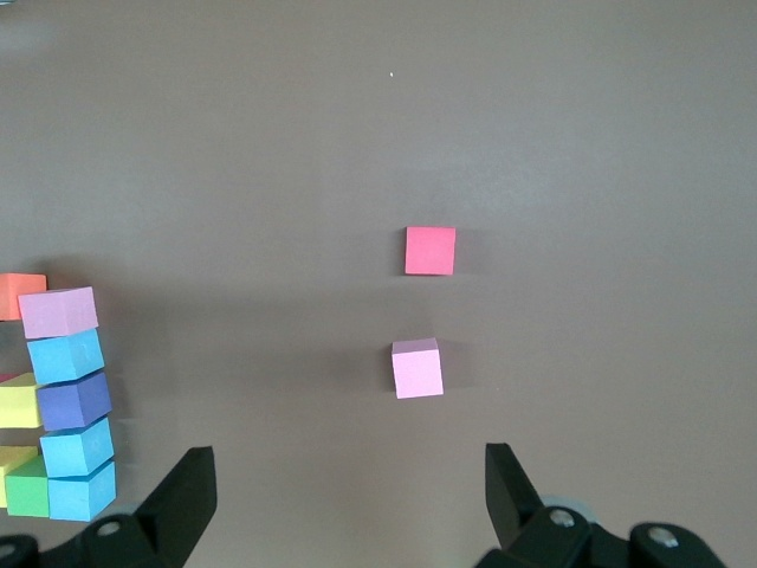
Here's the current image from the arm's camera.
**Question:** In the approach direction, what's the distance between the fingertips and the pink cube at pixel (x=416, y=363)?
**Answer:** I'd say 41.5 cm.

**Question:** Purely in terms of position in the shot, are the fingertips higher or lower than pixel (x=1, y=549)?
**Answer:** The fingertips are higher in the shot.

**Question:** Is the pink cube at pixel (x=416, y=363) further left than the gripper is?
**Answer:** no

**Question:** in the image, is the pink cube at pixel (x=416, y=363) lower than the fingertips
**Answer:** No.

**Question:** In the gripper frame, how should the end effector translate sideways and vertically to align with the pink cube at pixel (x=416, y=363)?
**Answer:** You'd move 6.0 cm right and 8.9 cm down.

